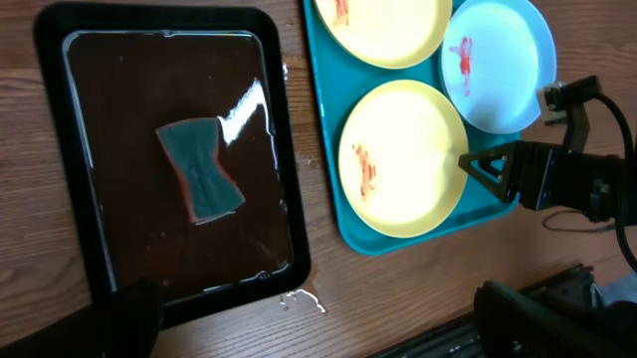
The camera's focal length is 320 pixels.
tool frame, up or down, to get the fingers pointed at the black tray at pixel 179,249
Down
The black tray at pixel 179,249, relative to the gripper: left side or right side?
Left
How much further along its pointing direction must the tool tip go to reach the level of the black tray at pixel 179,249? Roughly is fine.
18 cm
